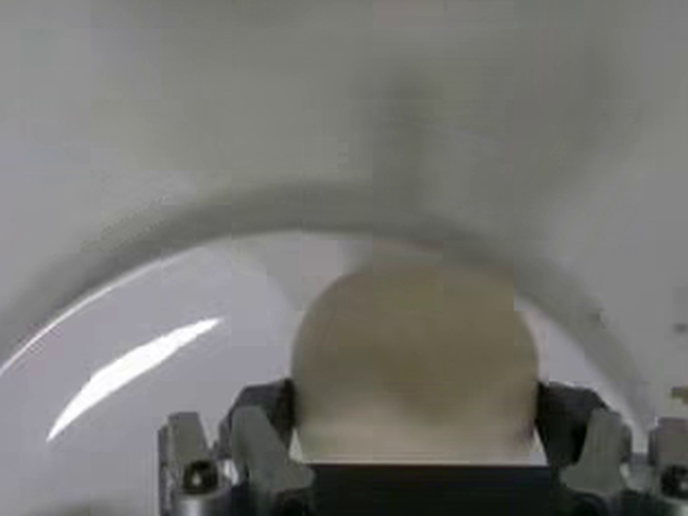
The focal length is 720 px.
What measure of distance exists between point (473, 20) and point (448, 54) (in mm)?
21

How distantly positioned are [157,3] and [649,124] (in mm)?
242

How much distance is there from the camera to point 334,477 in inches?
6.36

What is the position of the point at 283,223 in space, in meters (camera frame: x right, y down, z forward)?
(-0.027, -0.016, 0.329)

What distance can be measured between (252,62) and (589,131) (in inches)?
6.48

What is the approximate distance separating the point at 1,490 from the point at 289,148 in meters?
0.185

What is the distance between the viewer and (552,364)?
316 millimetres

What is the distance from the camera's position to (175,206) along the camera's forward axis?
326 mm

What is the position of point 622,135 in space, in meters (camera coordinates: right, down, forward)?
(0.137, -0.060, 0.344)

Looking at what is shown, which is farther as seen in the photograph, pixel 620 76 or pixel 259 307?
pixel 620 76

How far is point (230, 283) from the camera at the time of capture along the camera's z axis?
0.307 metres

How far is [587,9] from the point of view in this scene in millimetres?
347

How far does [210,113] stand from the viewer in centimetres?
33.0

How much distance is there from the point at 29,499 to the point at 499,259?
225mm

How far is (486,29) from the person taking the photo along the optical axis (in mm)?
342

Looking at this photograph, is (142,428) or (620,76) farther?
(620,76)

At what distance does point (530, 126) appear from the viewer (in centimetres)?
34.1

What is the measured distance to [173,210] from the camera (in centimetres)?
32.6

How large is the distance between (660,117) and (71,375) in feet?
0.968

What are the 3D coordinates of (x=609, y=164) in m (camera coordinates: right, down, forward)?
(0.129, -0.046, 0.343)
